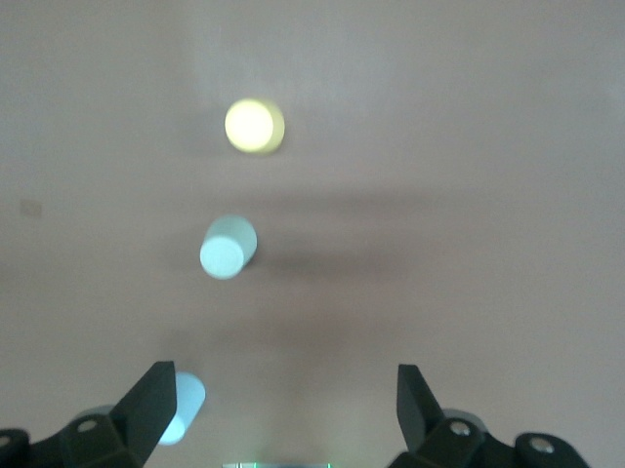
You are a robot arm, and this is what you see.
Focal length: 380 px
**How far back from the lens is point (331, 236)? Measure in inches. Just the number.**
22.2

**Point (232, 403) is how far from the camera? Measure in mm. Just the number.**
638

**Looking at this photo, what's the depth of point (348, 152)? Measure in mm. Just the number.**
533

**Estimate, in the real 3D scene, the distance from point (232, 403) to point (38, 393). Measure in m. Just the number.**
0.323

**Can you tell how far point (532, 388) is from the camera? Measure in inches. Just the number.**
25.3

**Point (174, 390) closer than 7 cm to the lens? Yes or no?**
No.

